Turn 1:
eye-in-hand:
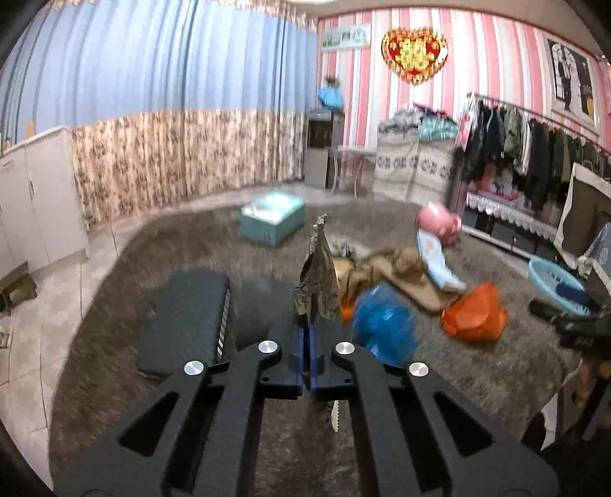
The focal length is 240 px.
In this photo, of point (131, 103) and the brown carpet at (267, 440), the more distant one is point (131, 103).
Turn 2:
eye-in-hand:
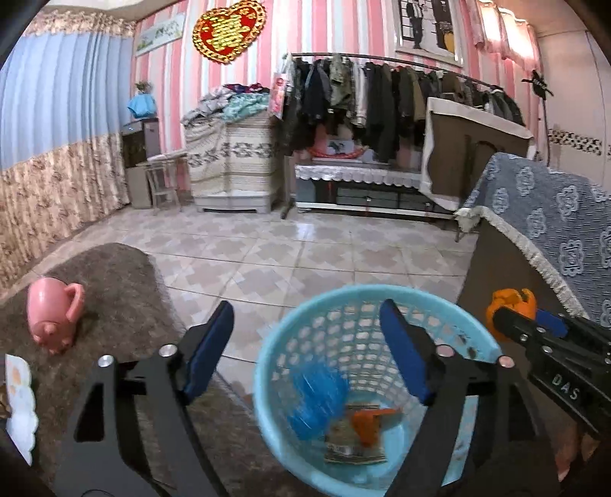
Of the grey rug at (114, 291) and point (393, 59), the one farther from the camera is point (393, 59).
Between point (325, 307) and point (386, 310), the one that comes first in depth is point (386, 310).
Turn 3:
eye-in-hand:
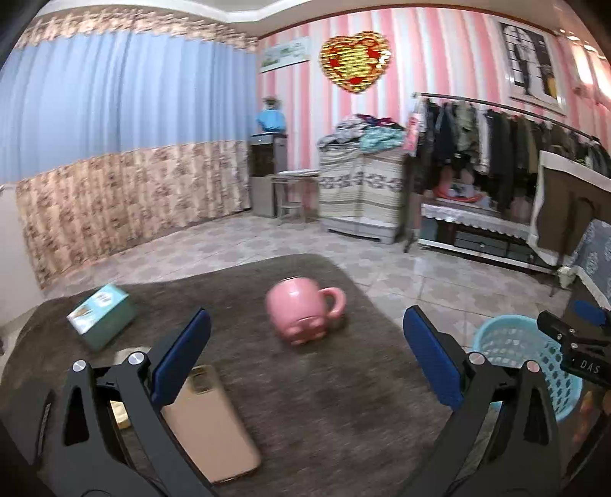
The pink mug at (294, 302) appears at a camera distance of 1 ft.
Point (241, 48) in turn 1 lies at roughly 6 ft from the camera.
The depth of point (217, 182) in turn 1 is 8 ft.
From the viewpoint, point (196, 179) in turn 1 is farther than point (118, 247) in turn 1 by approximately 3 ft.
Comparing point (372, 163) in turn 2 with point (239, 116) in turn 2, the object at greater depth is point (372, 163) in turn 2.
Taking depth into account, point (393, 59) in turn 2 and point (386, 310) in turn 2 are 7 ft apart.
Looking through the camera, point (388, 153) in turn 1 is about 7 ft away.
